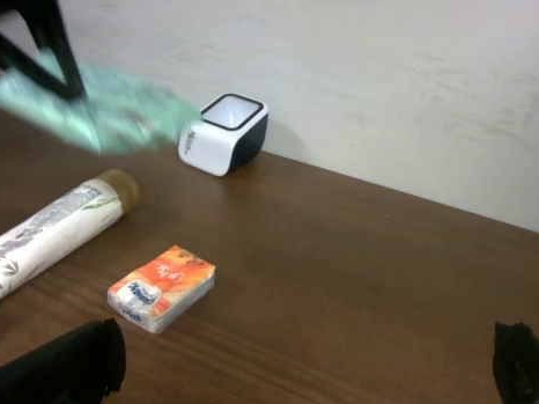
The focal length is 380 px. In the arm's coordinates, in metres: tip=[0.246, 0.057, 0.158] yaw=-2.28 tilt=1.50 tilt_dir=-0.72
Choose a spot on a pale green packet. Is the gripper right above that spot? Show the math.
Pale green packet: at (131, 116)
Where the gripper would land: below the image
Gap right in the image: about -0.114 m
Gap up in the image: about 0.180 m
Image right, in the arm's axes = (cos(yaw), sin(yaw)) = (cos(-2.28), sin(-2.28)) = (-0.651, -0.759)
Image up, in the arm's axes = (-sin(yaw), cos(yaw)) = (0.759, -0.651)
Move = gap right * image right + gap up * image up = -0.114 * (-0.651, -0.759) + 0.180 * (0.759, -0.651) = (0.211, -0.031) m
Goal = tip + move = (0.246, 0.057) + (0.211, -0.031) = (0.457, 0.026) m
Length of the move = sqrt(0.211^2 + (-0.031)^2) = 0.213 m
Lined up (within 0.02 m)? 0.213 >= 0.02, so no
